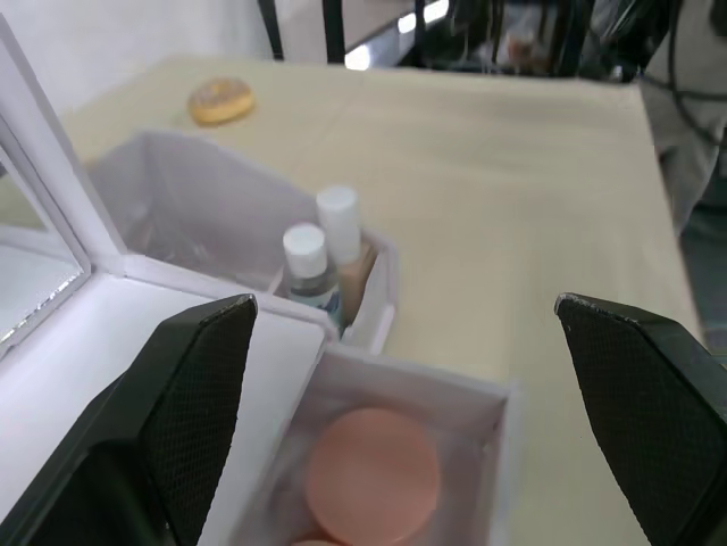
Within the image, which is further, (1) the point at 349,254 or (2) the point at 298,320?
(1) the point at 349,254

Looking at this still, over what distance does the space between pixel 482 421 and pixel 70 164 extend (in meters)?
0.20

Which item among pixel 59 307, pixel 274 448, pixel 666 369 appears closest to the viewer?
pixel 666 369

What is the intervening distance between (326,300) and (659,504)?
201 millimetres

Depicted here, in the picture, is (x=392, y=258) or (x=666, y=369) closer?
(x=666, y=369)

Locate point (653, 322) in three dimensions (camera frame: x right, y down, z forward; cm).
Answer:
(4.9, 0.8, 7.5)

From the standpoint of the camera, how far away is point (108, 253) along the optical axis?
0.21 metres

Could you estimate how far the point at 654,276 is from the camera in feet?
1.20

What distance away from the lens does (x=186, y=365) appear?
0.218 ft

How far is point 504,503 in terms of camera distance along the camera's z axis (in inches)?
5.98

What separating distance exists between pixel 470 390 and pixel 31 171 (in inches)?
7.78

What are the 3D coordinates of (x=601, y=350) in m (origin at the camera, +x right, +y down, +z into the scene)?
(0.045, 0.015, 0.083)

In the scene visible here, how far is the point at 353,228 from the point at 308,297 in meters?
0.05

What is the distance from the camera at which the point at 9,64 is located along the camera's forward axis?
150 mm

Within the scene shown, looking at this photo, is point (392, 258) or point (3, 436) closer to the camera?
point (3, 436)

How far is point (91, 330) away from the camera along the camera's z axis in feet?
0.64

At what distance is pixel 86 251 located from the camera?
204 mm

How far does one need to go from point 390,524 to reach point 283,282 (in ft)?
0.51

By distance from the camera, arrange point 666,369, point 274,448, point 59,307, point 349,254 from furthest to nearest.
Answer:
1. point 349,254
2. point 59,307
3. point 274,448
4. point 666,369

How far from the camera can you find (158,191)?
0.32 m

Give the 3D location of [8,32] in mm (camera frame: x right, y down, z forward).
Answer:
(-118, -79, 145)

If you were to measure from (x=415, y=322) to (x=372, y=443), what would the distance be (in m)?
0.17

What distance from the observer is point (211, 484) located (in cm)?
7.4
